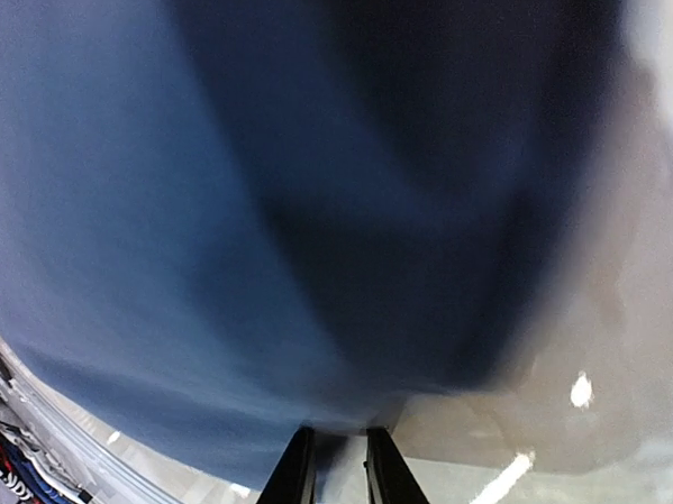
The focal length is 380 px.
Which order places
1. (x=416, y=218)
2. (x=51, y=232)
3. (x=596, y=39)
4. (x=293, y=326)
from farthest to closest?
(x=51, y=232) → (x=293, y=326) → (x=416, y=218) → (x=596, y=39)

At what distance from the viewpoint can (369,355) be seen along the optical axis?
79mm

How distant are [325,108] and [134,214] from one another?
0.056m

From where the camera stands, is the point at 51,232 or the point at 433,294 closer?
the point at 433,294

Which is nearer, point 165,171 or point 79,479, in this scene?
point 165,171

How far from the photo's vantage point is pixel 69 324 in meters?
0.131

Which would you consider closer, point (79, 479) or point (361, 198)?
point (361, 198)

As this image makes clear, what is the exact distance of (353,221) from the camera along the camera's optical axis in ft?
0.214

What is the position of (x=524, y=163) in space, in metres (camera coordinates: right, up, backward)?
(0.028, 0.013, -0.052)

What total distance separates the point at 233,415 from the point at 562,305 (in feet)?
0.330

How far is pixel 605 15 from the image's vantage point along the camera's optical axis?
38mm

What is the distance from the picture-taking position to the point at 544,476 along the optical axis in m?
0.084

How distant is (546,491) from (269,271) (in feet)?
0.332

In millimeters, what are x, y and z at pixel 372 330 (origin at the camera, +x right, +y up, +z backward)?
(7, -16, -76)

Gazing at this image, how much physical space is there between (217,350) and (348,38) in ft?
0.267

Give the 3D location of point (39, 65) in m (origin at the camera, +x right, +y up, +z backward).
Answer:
(-0.079, 0.050, -0.073)

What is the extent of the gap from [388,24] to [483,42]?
0.55 inches

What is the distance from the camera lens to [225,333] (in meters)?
0.092

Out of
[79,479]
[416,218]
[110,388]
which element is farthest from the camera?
[79,479]

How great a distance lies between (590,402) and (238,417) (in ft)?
0.328

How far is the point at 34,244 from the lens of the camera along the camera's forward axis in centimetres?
11.3

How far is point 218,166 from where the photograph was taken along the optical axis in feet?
0.225

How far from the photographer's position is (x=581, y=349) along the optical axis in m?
0.064
